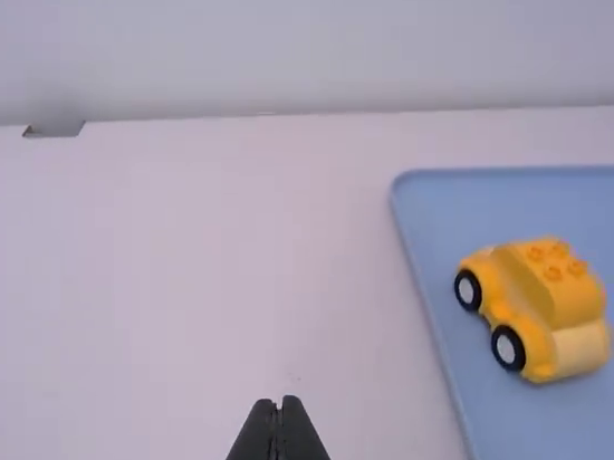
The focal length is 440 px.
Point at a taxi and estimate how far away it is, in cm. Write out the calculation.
Position in the image: (548, 303)
Opposite edges: (518, 243), (550, 381)
Span in the image = √((550 - 518)² + (381 - 243)²) = 142 px
Actual span ≈ 8.4 cm
Depth = focal length × actual span / span in the image = 440 × 8.4 / 142 = 26.0 cm
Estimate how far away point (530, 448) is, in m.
0.242
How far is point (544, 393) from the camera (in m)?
0.265
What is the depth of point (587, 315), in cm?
24.9
